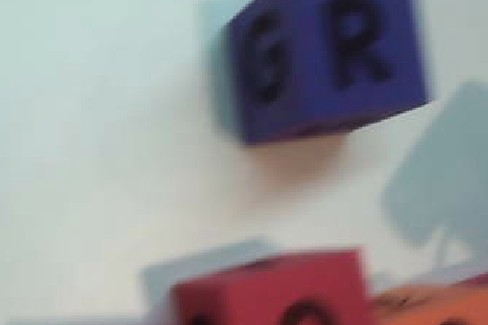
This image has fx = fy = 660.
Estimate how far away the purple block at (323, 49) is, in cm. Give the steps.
Real span ≈ 6.7 cm
Edges: (232, 63), (416, 36)
Span in pixels = √((416 - 232)² + (63 - 36)²) = 186 px
Depth = focal length · real span / span in pixels = 660 · 6.7 / 186 = 23.8 cm
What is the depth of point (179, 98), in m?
0.26
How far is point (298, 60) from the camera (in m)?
0.22
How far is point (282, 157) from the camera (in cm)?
27.2
